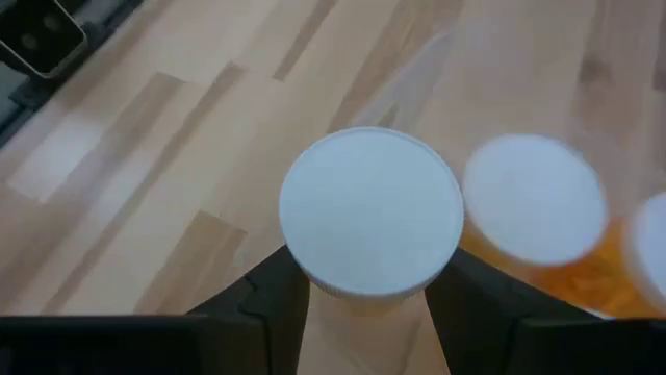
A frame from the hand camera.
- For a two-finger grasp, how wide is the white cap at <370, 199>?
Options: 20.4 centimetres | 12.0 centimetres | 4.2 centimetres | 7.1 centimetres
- 4.2 centimetres
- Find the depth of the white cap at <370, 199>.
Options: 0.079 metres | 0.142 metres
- 0.079 metres
